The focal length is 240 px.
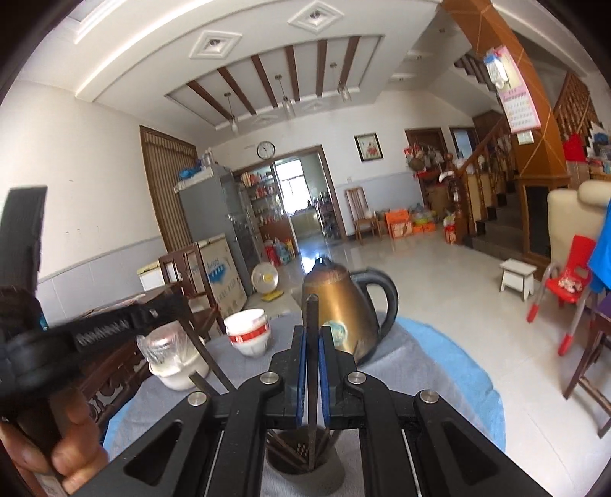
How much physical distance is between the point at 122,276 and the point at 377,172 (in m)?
4.540

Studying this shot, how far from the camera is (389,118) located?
3.944 m

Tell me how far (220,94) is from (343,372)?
139.30 inches

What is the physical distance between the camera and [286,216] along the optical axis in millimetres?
4605

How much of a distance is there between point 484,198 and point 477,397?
3.134 metres

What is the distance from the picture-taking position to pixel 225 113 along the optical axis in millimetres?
2915

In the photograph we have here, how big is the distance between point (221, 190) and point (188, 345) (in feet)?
8.560

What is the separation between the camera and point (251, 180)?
444.2 centimetres

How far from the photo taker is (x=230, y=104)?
2759 millimetres

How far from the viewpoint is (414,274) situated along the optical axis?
2285 mm

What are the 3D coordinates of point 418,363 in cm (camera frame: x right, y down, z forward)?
(21.5, 18.4, 40.0)

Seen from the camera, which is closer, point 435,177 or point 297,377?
point 297,377

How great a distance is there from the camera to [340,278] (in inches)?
17.54

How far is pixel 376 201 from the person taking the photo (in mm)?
4465

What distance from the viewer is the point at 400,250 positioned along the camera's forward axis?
313.9 cm

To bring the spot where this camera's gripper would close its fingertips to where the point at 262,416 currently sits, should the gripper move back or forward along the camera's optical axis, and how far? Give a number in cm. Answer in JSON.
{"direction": "back", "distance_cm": 6.4}

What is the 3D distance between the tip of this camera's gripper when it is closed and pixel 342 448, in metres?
0.287

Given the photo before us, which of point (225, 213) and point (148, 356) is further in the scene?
point (225, 213)

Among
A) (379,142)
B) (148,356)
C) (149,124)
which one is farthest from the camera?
(379,142)

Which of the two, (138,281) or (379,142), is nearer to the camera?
(138,281)

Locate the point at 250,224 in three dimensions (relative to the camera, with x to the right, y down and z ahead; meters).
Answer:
(-0.958, -0.733, 3.711)

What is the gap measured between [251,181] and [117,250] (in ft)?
11.088

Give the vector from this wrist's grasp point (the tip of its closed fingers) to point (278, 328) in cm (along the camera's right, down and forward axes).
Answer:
(-9.8, 14.9, 60.1)

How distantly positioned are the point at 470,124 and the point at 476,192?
335.0 cm

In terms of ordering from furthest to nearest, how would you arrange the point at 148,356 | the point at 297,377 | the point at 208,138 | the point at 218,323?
the point at 208,138 → the point at 218,323 → the point at 148,356 → the point at 297,377

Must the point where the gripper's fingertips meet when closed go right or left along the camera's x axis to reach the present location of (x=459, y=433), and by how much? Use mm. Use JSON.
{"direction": "right", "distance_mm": 45}

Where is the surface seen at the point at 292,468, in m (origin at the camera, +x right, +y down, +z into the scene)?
(-0.020, 0.227, 0.197)
